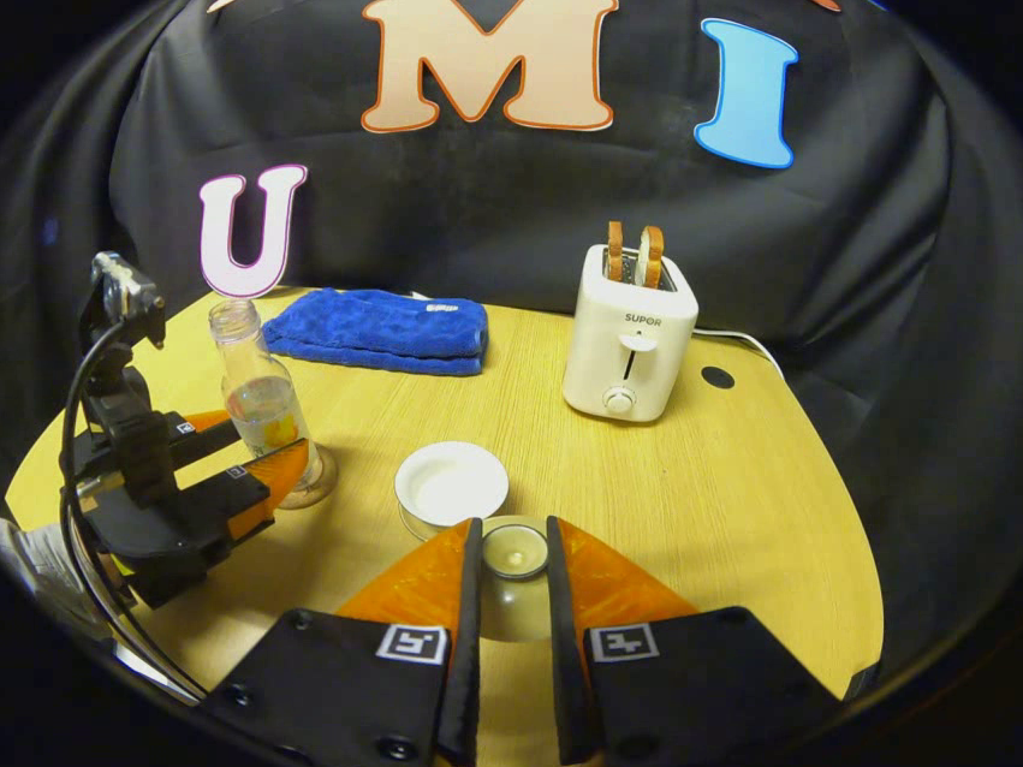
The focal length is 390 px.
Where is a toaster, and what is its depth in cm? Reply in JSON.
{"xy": [635, 322], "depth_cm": 36.7}
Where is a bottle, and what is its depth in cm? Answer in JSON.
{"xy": [255, 382], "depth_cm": 23.7}
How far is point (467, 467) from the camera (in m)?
0.31
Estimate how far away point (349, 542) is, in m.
0.28
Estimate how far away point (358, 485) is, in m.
0.34
